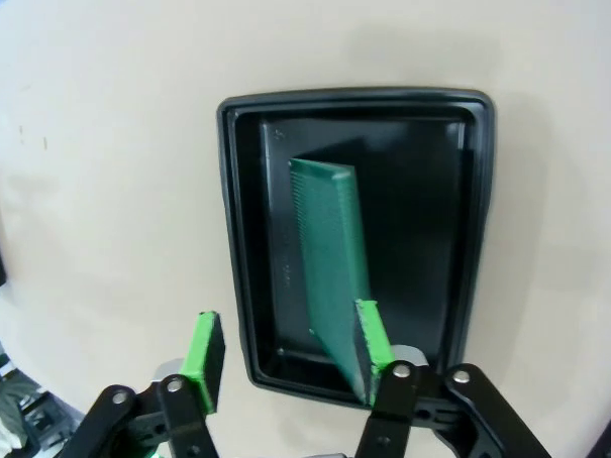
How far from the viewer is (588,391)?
187mm

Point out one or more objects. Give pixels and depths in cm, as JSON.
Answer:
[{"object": "BCB", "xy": [331, 255], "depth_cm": 19.3}]

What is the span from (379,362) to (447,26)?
0.540ft

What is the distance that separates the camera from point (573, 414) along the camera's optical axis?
0.195 meters

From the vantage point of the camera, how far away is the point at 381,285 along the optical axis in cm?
21.5

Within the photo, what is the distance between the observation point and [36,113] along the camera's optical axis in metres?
0.284

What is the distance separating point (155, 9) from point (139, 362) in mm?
321

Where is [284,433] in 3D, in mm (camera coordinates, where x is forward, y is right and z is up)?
(290, -19, -182)

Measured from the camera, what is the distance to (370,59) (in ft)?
0.589

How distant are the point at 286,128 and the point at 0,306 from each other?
0.590m

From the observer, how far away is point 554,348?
0.621 ft

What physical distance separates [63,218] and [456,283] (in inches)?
13.69

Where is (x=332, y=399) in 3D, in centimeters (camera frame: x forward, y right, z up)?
(22.1, 1.8, -11.2)

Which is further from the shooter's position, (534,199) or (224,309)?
(224,309)

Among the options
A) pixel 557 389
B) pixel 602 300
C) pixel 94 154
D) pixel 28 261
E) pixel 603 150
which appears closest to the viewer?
pixel 603 150

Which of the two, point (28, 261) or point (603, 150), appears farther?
point (28, 261)

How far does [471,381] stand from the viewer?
90mm

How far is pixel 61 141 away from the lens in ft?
0.918
